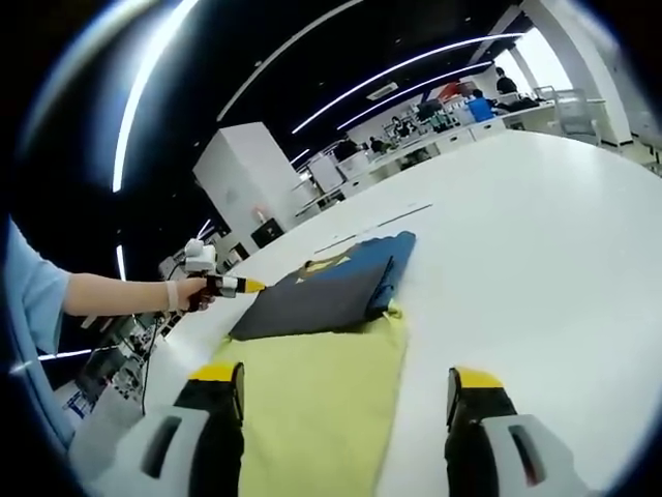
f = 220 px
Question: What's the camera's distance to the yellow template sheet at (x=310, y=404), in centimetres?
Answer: 14.8 centimetres.

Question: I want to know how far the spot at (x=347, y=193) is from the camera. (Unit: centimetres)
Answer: 231.6 centimetres.

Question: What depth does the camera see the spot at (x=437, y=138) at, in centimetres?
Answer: 182.9 centimetres.

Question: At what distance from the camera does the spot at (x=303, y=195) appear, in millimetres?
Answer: 2590 millimetres.

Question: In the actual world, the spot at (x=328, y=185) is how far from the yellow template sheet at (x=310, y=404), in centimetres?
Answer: 249.3 centimetres.

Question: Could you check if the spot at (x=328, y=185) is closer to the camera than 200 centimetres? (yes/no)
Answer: No.

